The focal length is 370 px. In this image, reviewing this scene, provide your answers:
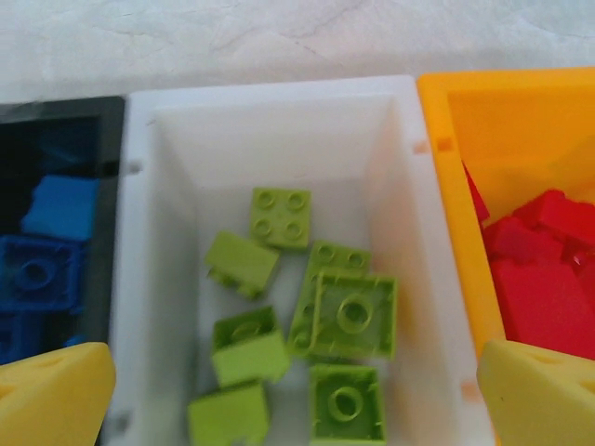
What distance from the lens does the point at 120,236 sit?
0.131 m

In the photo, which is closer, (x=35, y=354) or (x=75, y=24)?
(x=35, y=354)

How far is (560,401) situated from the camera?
0.067 m

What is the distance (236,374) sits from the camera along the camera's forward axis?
158 millimetres

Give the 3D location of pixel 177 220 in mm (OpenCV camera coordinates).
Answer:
(-53, -2, 169)

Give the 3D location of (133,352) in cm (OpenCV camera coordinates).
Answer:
(-5.2, 4.2, 11.9)

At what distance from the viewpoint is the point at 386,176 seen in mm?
169

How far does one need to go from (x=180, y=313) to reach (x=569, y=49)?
31.1 centimetres

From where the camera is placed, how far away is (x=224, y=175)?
0.668ft

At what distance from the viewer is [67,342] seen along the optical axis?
0.169m

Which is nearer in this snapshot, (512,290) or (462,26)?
(512,290)

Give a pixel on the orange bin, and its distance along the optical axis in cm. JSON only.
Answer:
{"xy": [446, 186], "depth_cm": 13.7}

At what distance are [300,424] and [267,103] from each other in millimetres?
153

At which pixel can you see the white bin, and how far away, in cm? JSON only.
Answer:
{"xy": [139, 233], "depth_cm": 13.2}

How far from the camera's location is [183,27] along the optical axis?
0.861ft

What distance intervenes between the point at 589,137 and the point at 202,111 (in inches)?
7.47

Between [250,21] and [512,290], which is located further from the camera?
[250,21]

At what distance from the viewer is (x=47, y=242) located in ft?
0.575

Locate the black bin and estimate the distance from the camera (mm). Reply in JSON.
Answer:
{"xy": [57, 107], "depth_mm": 149}

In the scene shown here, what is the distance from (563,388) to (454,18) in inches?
11.11
